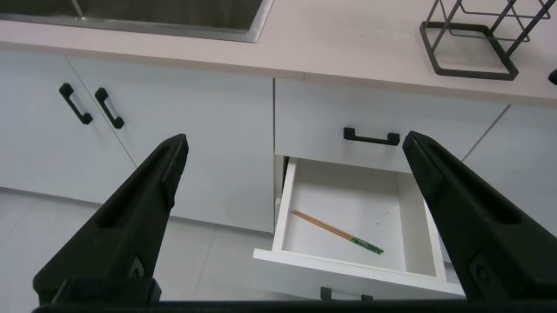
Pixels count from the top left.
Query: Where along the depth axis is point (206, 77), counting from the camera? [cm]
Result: 49.3 cm
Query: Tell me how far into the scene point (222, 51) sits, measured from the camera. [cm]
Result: 46.8 cm
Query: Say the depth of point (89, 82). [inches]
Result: 21.8 in
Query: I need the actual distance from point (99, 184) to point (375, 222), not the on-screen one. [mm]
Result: 841 mm
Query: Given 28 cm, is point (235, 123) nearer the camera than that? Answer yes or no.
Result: no
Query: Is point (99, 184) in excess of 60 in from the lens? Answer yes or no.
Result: no
